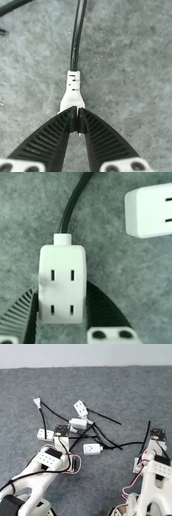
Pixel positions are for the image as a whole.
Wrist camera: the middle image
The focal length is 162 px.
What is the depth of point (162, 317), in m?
0.148
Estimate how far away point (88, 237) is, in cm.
12.0
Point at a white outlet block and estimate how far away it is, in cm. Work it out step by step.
Pixel: (62, 269)
Opposite edges: (62, 233), (62, 323)
Apparent span = 323 − 233 = 90 px
True span ≈ 5.5 cm
Distance from the camera = focal length × true span ÷ apparent span = 162 × 5.5 ÷ 90 = 9.9 cm
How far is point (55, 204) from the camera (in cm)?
11.2
